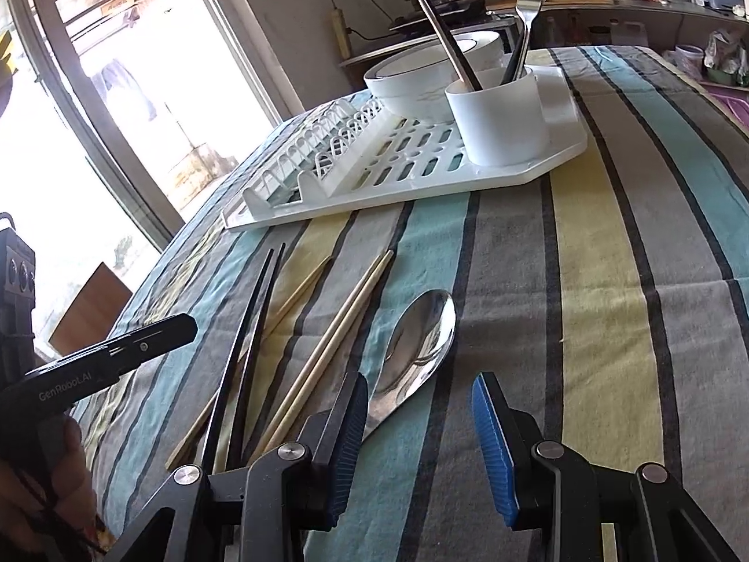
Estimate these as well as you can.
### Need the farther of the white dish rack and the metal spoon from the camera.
The white dish rack

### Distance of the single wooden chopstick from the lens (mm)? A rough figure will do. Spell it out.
Two hundred forty-one millimetres

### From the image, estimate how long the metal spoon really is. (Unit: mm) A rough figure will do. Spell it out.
Seventy-three millimetres

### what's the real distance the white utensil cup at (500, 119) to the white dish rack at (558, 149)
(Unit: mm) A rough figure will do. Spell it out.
Forty-seven millimetres

